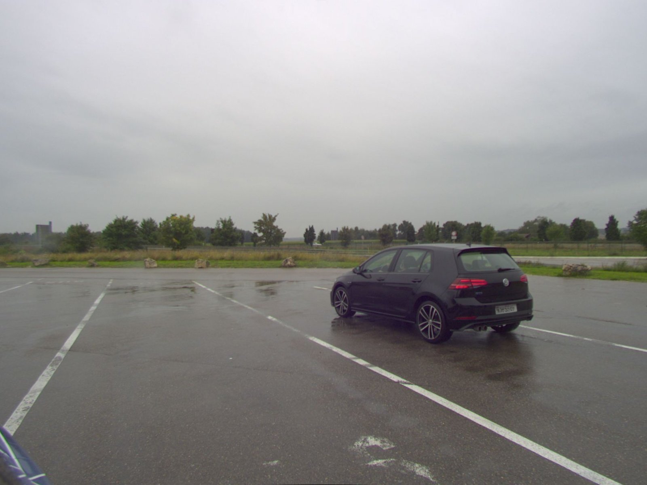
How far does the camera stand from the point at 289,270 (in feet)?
79.9

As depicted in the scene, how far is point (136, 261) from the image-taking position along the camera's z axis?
32.6 meters

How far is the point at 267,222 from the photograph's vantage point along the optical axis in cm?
7856

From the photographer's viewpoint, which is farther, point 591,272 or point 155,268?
point 155,268

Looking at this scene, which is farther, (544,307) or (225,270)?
(225,270)

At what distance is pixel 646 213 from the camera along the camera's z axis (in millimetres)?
41594

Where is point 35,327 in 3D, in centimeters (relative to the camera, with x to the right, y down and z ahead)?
(-567, 162, 795)

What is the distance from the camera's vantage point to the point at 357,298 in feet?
26.0

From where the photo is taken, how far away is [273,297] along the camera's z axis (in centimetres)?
1211

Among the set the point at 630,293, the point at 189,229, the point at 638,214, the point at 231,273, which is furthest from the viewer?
the point at 189,229

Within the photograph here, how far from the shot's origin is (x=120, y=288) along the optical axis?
55.2ft

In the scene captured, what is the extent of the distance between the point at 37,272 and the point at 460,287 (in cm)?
3176

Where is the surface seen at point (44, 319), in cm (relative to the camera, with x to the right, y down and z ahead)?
(-621, 166, 899)

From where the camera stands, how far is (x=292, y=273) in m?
22.0

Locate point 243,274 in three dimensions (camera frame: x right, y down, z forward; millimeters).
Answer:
(-4428, 1711, 22382)

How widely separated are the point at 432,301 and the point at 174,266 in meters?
25.7

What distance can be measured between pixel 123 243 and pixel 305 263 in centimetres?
5988

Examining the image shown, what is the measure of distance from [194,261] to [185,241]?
34327 mm

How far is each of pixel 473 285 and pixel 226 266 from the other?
23.6 meters

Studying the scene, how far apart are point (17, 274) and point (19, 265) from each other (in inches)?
391

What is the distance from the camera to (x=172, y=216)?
6258 cm

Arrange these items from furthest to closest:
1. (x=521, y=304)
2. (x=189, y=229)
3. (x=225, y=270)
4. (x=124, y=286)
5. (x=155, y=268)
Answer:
(x=189, y=229)
(x=155, y=268)
(x=225, y=270)
(x=124, y=286)
(x=521, y=304)

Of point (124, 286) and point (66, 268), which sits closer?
point (124, 286)
